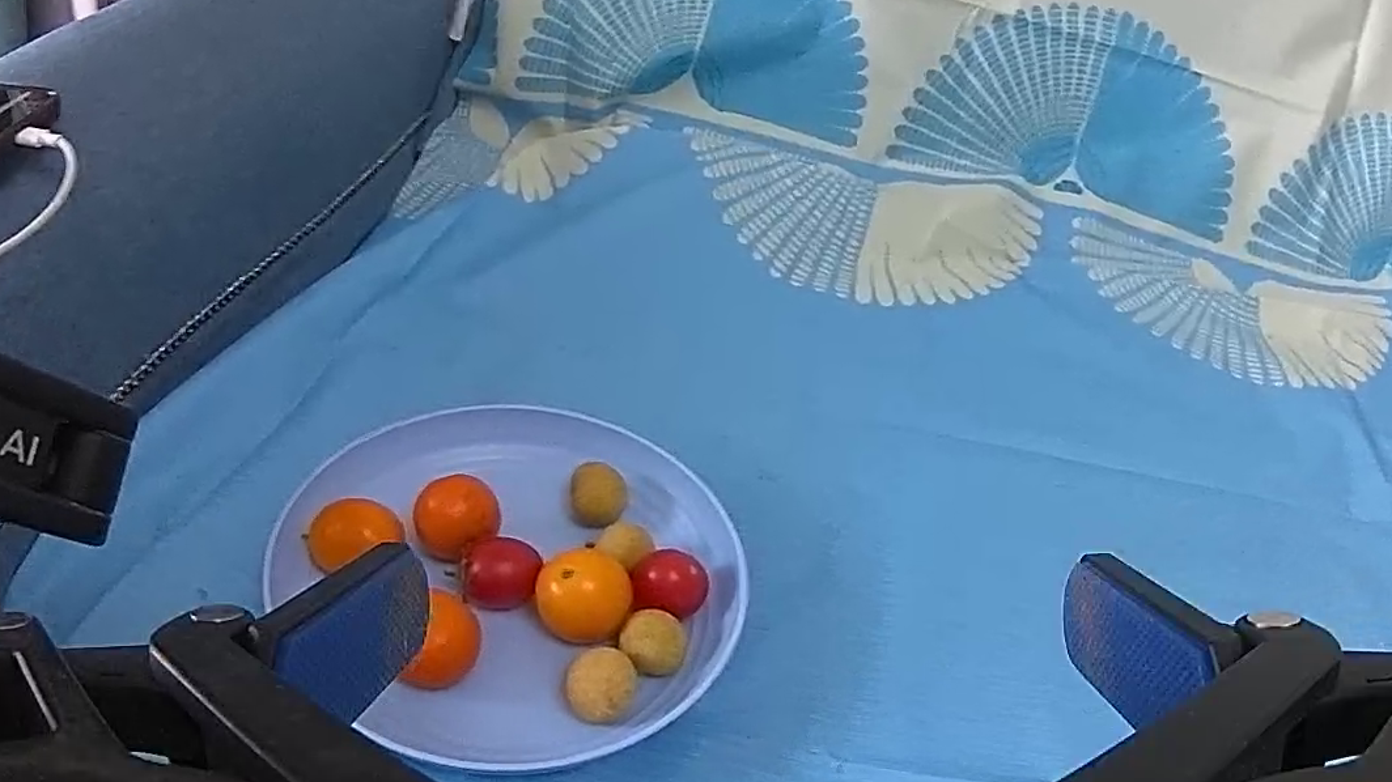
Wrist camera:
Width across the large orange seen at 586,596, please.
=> 3.7 centimeters
